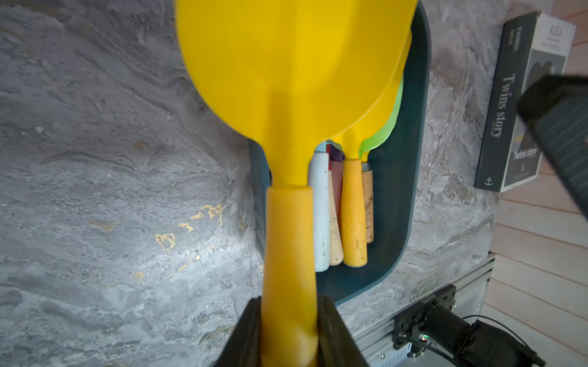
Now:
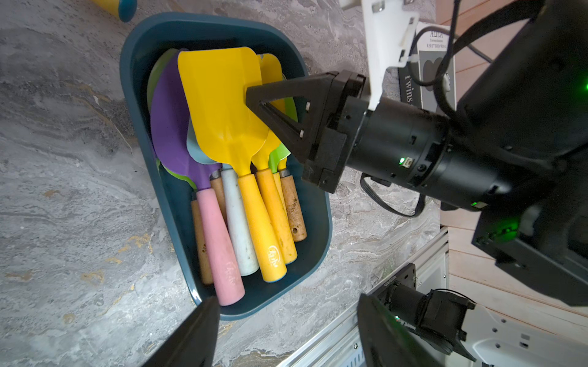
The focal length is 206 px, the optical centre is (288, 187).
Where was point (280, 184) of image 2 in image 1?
[362, 178]
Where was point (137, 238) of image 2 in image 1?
[211, 208]
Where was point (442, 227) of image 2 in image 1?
[490, 253]
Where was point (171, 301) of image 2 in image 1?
[229, 278]
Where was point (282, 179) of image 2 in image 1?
[363, 174]
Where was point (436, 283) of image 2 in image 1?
[470, 310]
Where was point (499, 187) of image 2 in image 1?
out of view
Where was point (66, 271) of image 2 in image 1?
[143, 228]
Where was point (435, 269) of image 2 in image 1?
[473, 295]
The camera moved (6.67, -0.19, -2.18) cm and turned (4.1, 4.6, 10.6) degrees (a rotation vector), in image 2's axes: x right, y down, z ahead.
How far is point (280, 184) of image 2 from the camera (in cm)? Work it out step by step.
In image 1: (362, 178)
Lens distortion: small
Corrected for the turn = (362, 178) rotated by (-4.1, -4.6, -10.6) degrees = (342, 181)
Disparity in x = 342 − 280 = 62 px
Pixels from centre = 342 − 288 = 54 px
Depth = (focal length × move right − pixels from centre × move ahead) ÷ disparity = (206 × 6.67 − 54 × (-2.18)) ÷ 62 = (1374.02 − (-117.72)) ÷ 62 = 1491.74 ÷ 62 = 24.1 cm
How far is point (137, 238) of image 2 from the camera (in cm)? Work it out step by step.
In image 1: (211, 208)
Lens distortion: small
Corrected for the turn = (211, 208) rotated by (-4.1, -4.6, -10.6) degrees = (197, 240)
Disparity in x = 197 − 137 = 60 px
Pixels from centre = 197 − 288 = -91 px
Depth = (focal length × move right − pixels from centre × move ahead) ÷ disparity = (206 × 6.67 − (-91) × (-2.18)) ÷ 60 = (1374.02 − 198.38) ÷ 60 = 1175.64 ÷ 60 = 19.6 cm
